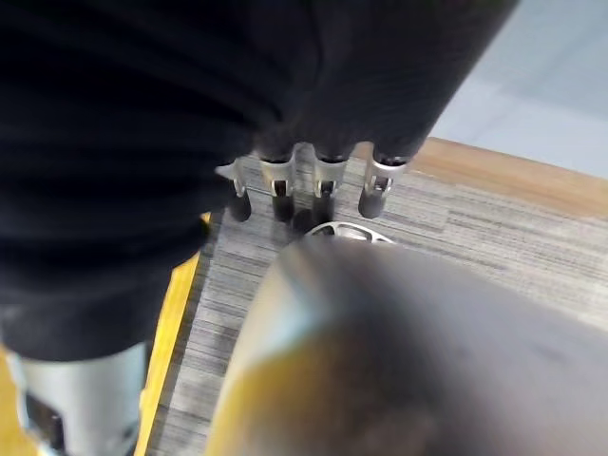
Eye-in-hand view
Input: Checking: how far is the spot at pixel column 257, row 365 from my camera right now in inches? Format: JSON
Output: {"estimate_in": 3}
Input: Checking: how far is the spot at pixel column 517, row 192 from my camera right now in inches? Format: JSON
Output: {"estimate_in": 25}
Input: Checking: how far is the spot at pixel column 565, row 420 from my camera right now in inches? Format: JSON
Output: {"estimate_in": 4}
